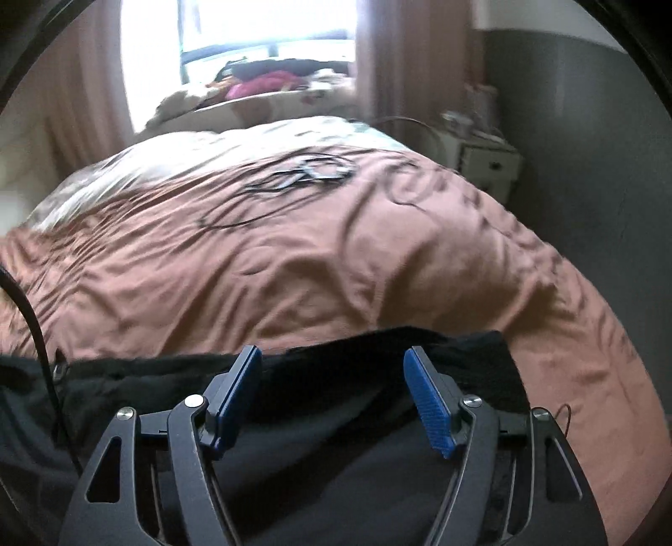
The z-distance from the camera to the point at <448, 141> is 107.3 cm.
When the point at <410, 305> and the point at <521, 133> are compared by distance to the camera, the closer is the point at <410, 305>.
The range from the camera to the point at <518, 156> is 106.1 cm.
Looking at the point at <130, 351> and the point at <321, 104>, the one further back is the point at <321, 104>.
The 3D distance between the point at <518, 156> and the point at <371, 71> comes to 89.2 cm.
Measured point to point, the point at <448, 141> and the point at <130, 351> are 137.9 cm apart.
